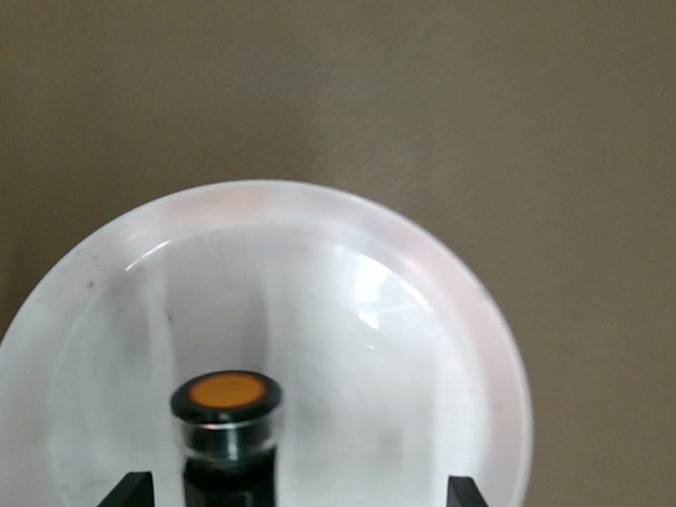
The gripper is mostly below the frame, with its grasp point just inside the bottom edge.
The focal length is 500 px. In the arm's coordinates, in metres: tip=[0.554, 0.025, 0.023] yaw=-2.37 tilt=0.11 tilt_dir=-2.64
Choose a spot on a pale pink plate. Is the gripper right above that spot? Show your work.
Pale pink plate: pixel (348, 292)
Where the gripper would land: (302, 460)
Offset right in the image ~ 0.017 m
Offset up in the image ~ 0.062 m
Image right, in the arm's axes = (cos(yaw), sin(yaw)) = (cos(-2.37), sin(-2.37)) = (-0.717, -0.697)
Image up, in the arm's axes = (-sin(yaw), cos(yaw)) = (0.697, -0.717)
Move = offset right * image right + offset up * image up = 0.017 * (-0.717, -0.697) + 0.062 * (0.697, -0.717) = (0.031, -0.056) m
Goal = tip + move = (0.554, 0.025) + (0.031, -0.056) = (0.585, -0.031) m
Distance to move = sqrt(0.031**2 + (-0.056)**2) = 0.064 m
Lined up (within 0.02 m)? 0.064 >= 0.02, so no
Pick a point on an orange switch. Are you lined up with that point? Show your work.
Orange switch: pixel (227, 472)
Where the gripper would land: (302, 460)
Offset right in the image ~ -0.023 m
Offset up in the image ~ 0.012 m (measured parallel to the ground, though from here the point appears below the landing spot)
Image right, in the arm's axes = (cos(yaw), sin(yaw)) = (cos(-2.37), sin(-2.37)) = (-0.717, -0.697)
Image up, in the arm's axes = (-sin(yaw), cos(yaw)) = (0.697, -0.717)
Move = offset right * image right + offset up * image up = -0.023 * (-0.717, -0.697) + 0.012 * (0.697, -0.717) = (0.025, 0.007) m
Goal = tip + move = (0.554, 0.025) + (0.025, 0.007) = (0.579, 0.032) m
Distance to move = sqrt(0.025**2 + 0.007**2) = 0.026 m
Lined up (within 0.02 m)? 0.026 >= 0.02, so no
